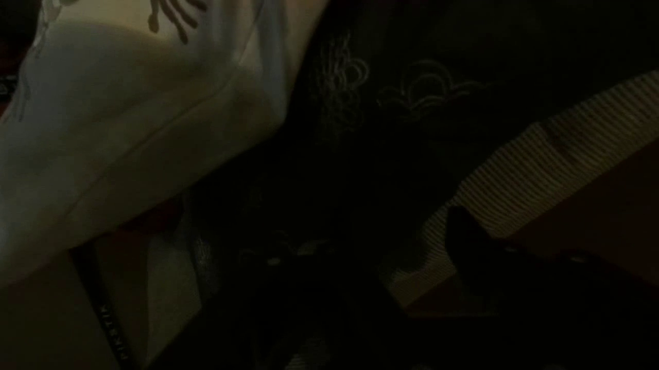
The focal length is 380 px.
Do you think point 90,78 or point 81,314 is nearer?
point 90,78

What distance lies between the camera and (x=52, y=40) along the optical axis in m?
0.167

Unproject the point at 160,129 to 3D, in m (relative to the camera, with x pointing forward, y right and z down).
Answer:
(0.168, -0.077, -0.026)

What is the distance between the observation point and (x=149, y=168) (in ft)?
0.604

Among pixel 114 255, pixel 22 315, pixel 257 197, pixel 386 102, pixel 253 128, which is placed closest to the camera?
pixel 386 102

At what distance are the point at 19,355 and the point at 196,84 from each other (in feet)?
2.806

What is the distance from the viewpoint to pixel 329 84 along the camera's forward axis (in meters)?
0.163

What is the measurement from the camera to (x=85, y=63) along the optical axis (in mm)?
163

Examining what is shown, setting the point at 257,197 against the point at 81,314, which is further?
the point at 81,314

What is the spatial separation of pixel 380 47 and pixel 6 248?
0.215m

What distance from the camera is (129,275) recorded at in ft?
2.801

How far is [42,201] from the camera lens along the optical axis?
0.620ft

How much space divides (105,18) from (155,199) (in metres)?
0.091

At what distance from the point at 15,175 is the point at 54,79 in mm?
57

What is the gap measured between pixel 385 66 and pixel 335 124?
0.034 metres

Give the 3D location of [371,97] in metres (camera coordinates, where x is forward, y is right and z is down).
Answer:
(0.156, 0.016, -0.038)

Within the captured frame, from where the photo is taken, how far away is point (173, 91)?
0.539 feet

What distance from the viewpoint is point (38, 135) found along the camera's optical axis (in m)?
0.180

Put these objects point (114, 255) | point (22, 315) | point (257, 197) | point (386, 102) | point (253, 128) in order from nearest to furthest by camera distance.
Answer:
point (386, 102), point (253, 128), point (257, 197), point (22, 315), point (114, 255)

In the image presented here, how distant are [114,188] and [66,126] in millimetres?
35

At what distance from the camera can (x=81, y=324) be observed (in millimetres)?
793

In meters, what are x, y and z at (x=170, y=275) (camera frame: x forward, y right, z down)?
(0.736, -0.317, 0.172)

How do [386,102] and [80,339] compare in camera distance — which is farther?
[80,339]
